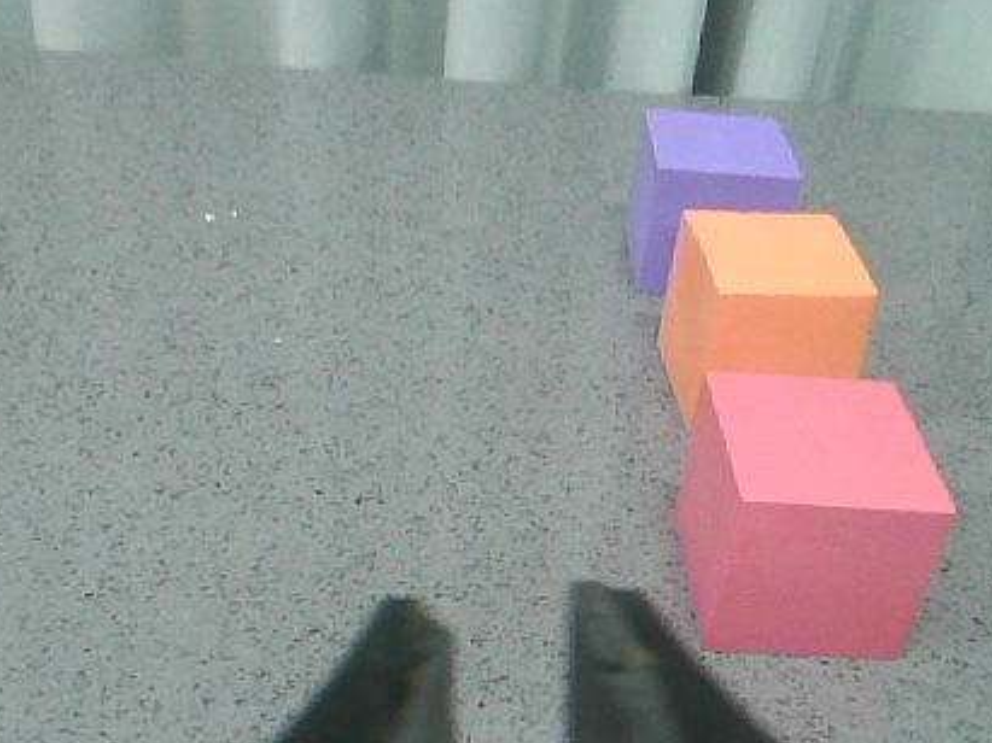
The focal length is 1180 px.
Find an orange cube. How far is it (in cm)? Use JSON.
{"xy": [775, 295], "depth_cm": 40.8}
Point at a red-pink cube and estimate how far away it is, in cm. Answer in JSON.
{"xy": [812, 502], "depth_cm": 32.2}
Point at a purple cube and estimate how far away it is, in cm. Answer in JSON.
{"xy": [701, 158], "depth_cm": 49.3}
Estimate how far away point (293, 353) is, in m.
0.459
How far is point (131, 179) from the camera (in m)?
0.563
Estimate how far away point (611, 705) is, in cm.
9.7
